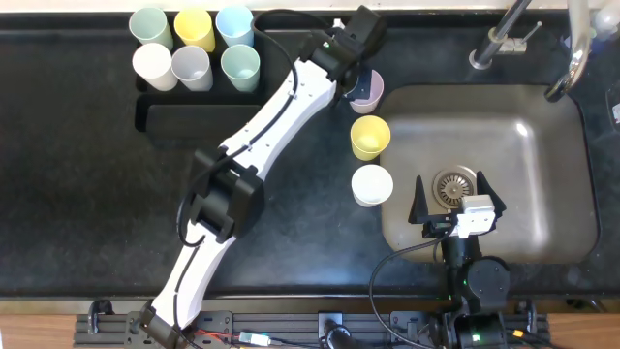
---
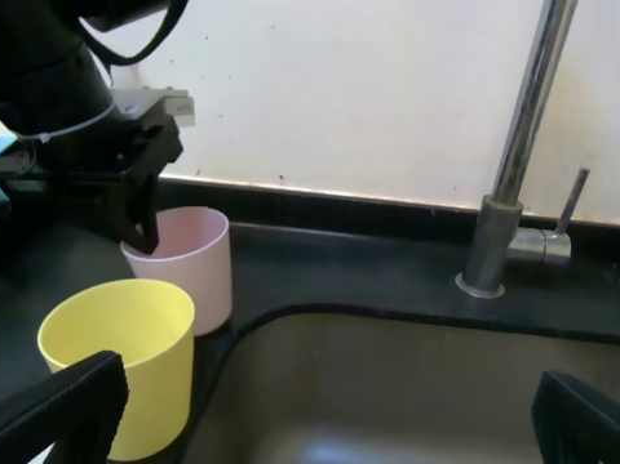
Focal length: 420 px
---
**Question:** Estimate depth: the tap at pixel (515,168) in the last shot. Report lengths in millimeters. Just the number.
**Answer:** 349

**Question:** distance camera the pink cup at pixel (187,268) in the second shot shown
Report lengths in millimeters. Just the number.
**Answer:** 299

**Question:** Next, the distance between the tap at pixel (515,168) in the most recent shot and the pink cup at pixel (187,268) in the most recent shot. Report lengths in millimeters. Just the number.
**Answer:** 275

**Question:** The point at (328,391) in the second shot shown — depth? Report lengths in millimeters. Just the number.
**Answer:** 309

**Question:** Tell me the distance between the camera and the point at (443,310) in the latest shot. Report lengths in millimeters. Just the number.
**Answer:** 372

